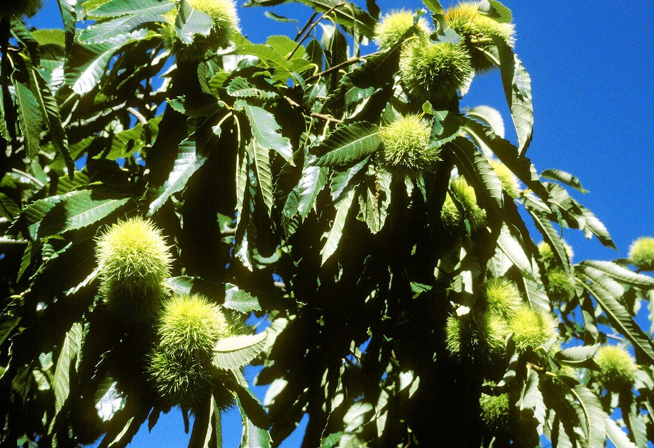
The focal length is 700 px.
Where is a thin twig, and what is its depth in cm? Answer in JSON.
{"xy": [341, 65], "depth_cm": 75.3}
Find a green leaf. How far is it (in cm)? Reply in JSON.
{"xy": [516, 93], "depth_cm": 64.9}
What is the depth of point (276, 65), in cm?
80.3
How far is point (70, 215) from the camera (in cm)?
66.0
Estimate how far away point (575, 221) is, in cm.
88.0
